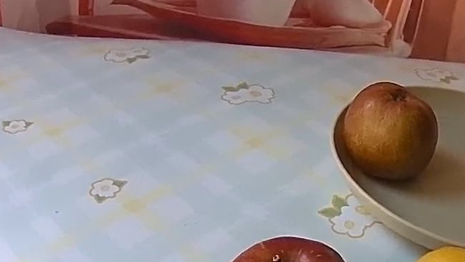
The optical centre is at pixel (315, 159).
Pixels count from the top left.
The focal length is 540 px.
Q1. Estimate the camera-relative 3D coordinates of the brownish apple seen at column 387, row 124. Units: millimeters. Axes: x forward, y left, z up.
A1. (340, -57, 23)

